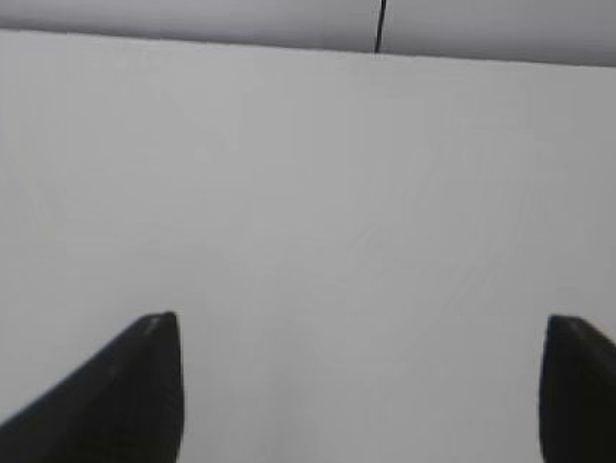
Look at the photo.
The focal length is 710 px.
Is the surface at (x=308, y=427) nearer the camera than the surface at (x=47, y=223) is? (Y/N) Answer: Y.
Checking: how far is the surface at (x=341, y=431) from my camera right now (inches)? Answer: Approximately 15.8 inches.
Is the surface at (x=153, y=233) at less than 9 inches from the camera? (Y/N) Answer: N.
